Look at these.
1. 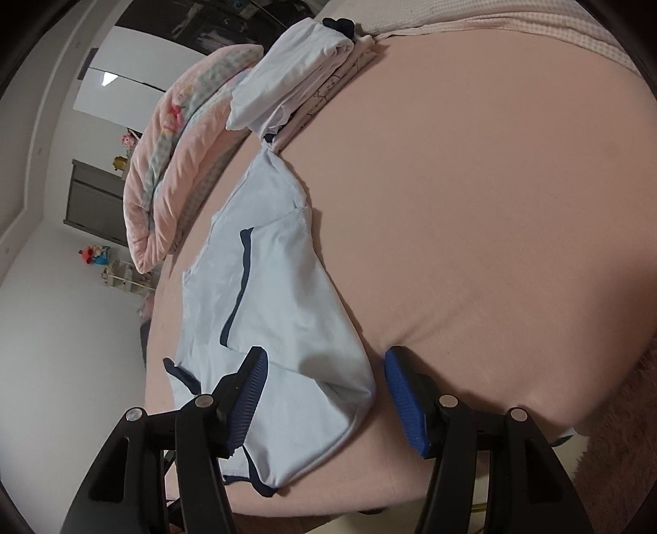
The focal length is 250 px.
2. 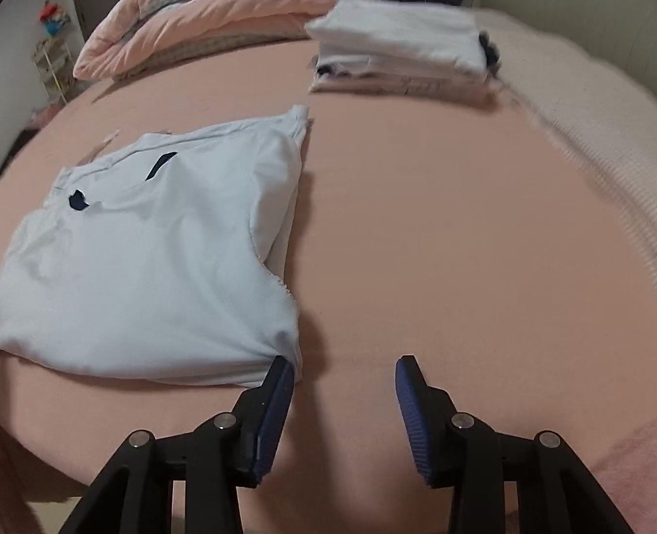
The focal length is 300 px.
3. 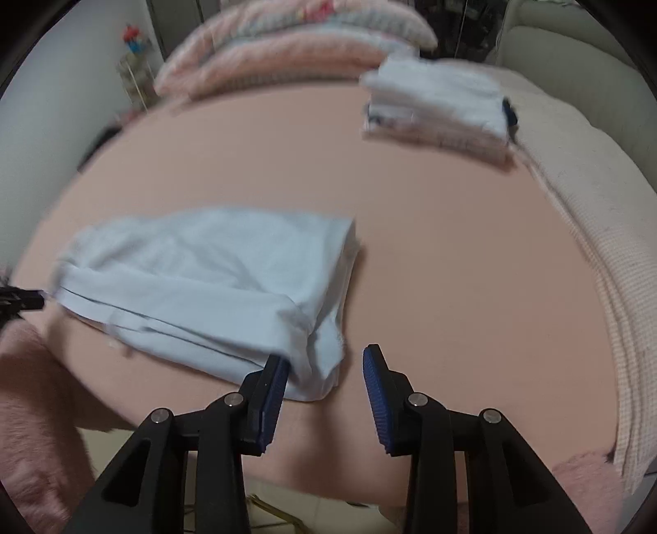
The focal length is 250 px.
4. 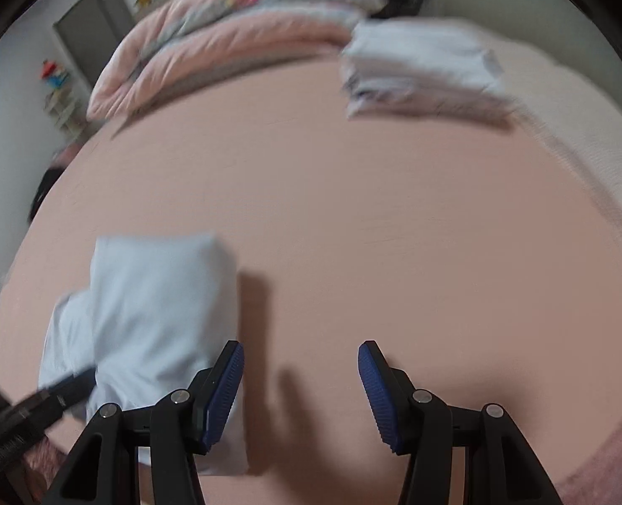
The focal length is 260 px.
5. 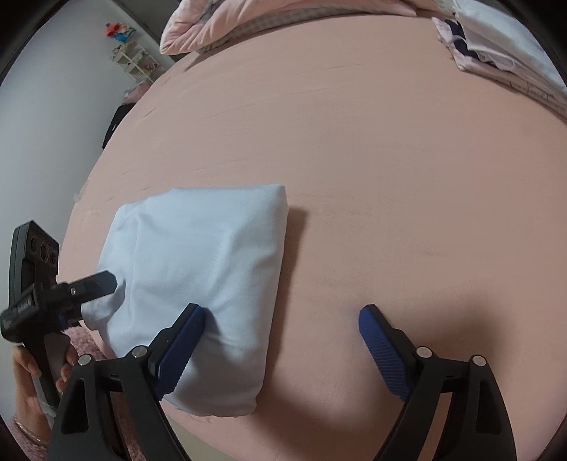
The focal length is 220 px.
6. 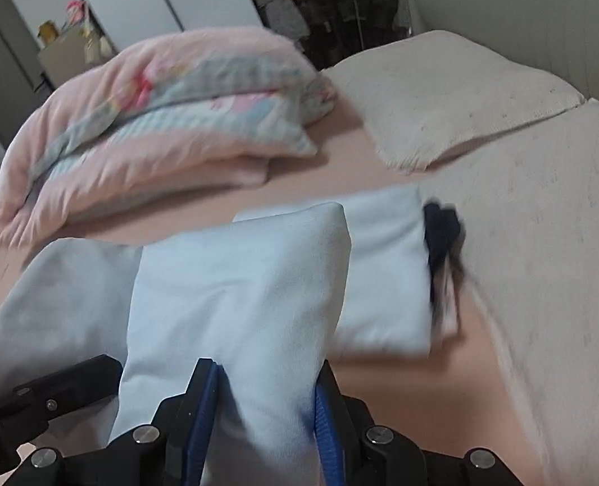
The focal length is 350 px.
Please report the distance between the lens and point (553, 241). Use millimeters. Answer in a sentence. I'd estimate 359 mm.
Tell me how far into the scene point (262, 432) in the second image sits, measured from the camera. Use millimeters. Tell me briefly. 73 mm.
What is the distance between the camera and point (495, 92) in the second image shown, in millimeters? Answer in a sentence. Its depth is about 321 mm.
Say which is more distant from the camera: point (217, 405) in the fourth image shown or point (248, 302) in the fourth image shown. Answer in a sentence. That's point (248, 302) in the fourth image shown.
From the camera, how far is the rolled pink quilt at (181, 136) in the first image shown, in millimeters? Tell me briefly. 655 mm or so.
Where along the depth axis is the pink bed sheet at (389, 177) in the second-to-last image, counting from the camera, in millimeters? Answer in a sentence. I'd estimate 149 mm.
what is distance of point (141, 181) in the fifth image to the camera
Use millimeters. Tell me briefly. Approximately 315 mm.
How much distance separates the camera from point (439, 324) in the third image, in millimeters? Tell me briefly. 186 mm from the camera.
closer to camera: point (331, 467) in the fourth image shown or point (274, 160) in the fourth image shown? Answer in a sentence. Point (331, 467) in the fourth image shown is closer to the camera.
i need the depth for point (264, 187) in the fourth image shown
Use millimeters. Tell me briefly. Close to 237 mm.
